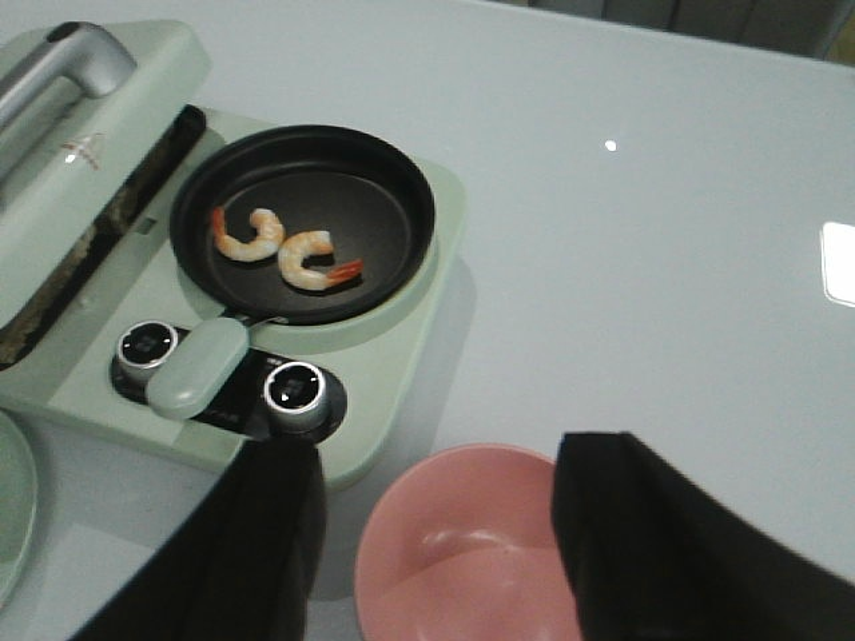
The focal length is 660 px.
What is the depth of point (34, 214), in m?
0.338
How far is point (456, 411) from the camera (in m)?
0.422
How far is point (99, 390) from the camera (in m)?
0.359
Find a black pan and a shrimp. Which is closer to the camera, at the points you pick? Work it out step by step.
Black pan: pixel (339, 180), depth ≈ 46.7 cm
Shrimp: pixel (307, 243), depth ≈ 41.6 cm
Comparison: 41.6 < 46.7
Closer: shrimp
